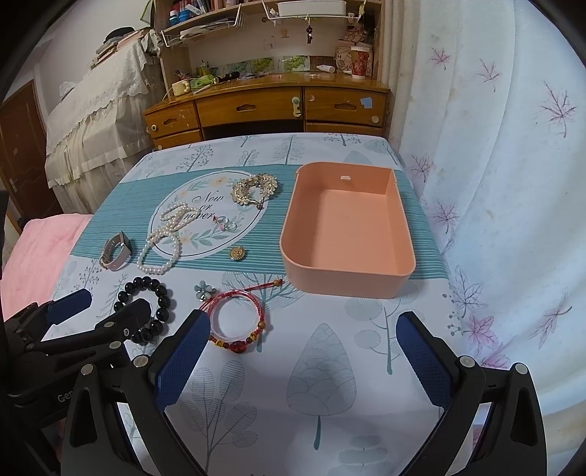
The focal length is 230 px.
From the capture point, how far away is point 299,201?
279 mm

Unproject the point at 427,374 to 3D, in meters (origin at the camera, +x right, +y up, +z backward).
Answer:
(0.051, -0.050, -0.072)

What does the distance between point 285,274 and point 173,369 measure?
0.586 ft

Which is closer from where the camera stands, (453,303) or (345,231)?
(453,303)

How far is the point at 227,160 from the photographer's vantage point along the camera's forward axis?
0.414 m

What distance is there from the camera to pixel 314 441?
137mm

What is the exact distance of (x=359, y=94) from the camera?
0.710 m

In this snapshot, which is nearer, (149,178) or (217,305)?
(217,305)

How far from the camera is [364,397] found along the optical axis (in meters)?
0.159

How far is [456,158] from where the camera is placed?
36.2 centimetres

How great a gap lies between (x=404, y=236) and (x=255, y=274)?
166 mm

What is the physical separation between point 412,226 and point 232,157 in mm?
363

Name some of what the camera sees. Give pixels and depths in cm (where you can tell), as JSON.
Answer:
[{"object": "peach tray", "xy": [344, 282], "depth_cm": 20.0}, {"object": "red cord bracelet", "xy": [236, 322]}]

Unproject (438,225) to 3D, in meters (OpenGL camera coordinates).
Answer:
(0.354, 0.070, -0.508)

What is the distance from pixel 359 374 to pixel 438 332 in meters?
0.095

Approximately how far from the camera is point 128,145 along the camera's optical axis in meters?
0.850

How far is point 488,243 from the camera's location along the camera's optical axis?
0.260m

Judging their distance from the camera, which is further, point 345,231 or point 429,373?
point 345,231
